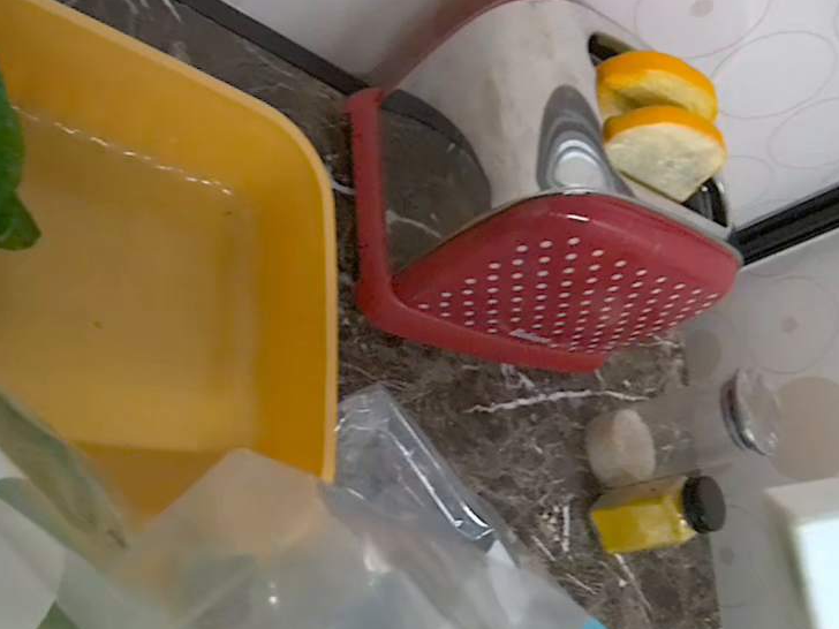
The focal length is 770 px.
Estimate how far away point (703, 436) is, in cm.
62.9
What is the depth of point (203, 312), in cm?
47.0
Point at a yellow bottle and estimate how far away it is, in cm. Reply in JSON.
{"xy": [658, 512], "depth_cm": 63.0}
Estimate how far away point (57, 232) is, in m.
0.422
